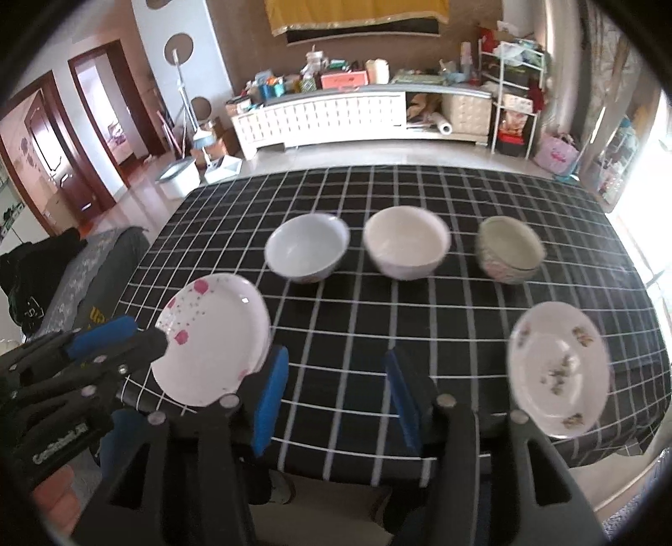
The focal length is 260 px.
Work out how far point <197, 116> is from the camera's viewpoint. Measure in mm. 1628
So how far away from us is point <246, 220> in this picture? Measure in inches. 19.0
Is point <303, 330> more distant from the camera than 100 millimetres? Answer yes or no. Yes.
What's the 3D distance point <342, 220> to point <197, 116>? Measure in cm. 220.0
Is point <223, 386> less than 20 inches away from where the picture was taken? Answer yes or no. Yes.
